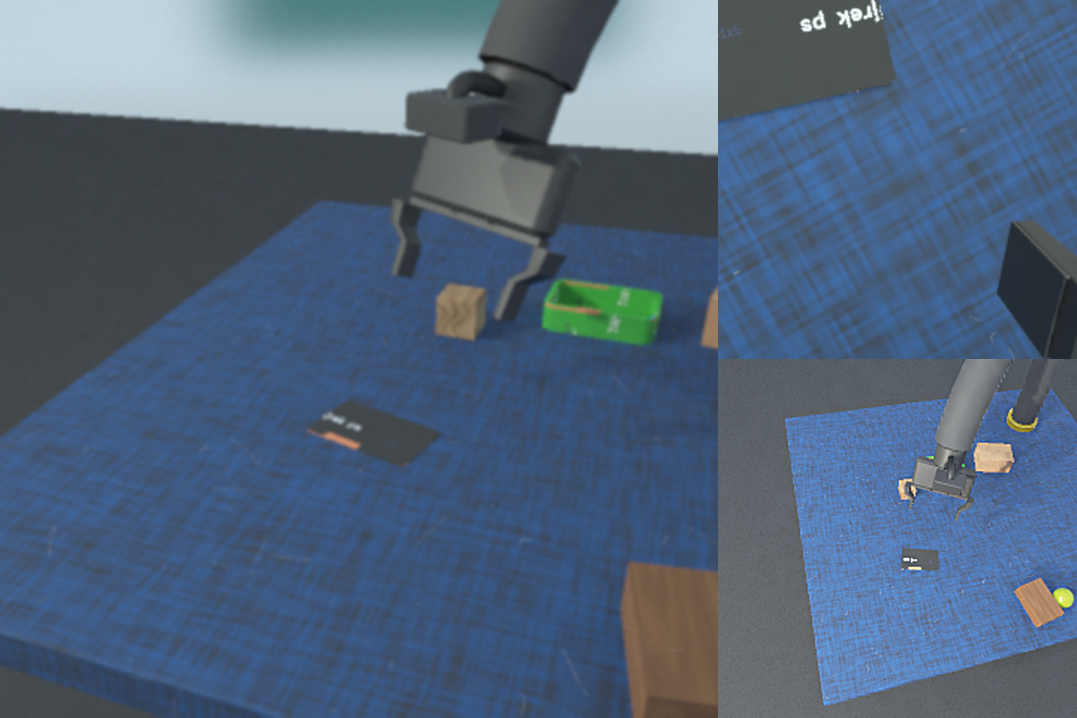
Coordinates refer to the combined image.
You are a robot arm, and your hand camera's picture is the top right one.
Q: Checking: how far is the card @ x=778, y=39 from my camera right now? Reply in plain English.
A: I'd say 20.1 centimeters.
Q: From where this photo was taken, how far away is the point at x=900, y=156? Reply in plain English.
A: Roughly 21.8 centimeters.
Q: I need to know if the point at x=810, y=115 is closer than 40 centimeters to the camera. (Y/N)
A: Y
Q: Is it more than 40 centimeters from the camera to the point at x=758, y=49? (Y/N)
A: N
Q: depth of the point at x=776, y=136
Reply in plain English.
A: Approximately 20.2 centimeters.
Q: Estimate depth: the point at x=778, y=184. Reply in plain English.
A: About 20.3 centimeters.
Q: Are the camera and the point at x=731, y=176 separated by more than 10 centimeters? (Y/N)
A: Y
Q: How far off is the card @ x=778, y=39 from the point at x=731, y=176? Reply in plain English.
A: Looks like 5.8 centimeters.
